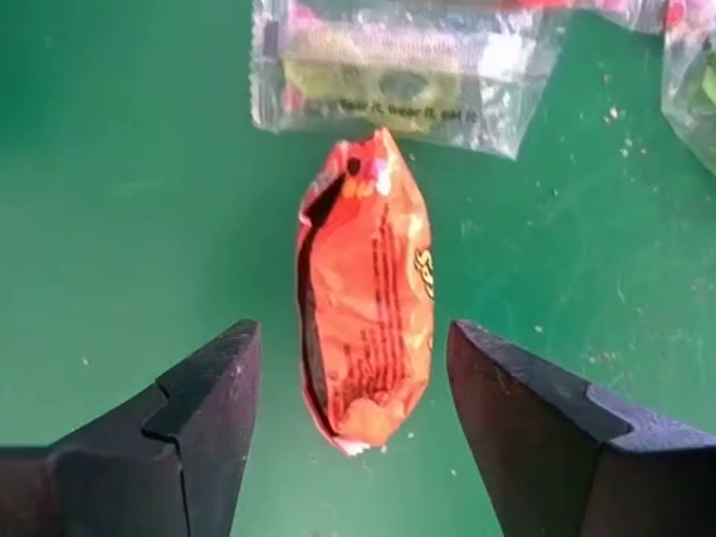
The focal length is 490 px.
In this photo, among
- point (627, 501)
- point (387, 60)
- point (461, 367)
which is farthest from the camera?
point (387, 60)

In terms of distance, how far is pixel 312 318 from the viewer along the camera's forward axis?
126 millimetres

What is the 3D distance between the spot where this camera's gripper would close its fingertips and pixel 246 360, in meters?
0.030

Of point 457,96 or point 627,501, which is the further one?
point 457,96

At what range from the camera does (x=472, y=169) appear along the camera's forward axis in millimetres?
133

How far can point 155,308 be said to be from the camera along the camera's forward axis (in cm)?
13.8

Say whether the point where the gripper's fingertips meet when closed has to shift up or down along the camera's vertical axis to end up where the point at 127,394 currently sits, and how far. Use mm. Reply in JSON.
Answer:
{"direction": "down", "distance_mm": 20}

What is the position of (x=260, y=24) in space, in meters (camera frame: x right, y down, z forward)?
(-0.026, -0.065, 0.127)

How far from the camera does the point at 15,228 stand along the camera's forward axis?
0.447 ft

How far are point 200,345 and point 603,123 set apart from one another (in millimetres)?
126

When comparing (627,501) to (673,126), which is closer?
(627,501)

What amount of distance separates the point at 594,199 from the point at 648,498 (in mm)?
96

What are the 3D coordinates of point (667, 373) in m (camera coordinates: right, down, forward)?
(0.084, 0.029, 0.138)

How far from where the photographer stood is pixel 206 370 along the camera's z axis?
0.256 feet

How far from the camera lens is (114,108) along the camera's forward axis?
13.2 centimetres

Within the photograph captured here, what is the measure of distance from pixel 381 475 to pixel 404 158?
3.58 inches

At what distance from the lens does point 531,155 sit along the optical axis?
132mm

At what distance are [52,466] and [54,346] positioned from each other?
0.419ft

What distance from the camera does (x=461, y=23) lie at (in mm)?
126

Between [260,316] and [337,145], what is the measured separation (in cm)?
5.3

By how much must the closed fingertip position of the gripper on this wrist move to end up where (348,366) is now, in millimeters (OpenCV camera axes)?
(-4, 7, 16)

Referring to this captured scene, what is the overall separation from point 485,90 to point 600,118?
0.102 feet

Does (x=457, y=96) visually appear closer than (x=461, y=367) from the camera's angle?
No

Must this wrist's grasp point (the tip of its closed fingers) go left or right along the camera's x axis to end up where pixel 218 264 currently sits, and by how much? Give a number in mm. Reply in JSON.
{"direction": "left", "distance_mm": 42}

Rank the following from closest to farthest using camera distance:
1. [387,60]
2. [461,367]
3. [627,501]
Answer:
[627,501] → [461,367] → [387,60]

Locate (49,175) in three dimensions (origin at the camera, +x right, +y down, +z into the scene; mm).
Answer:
(-90, -27, 134)

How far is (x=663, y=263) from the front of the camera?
135 mm
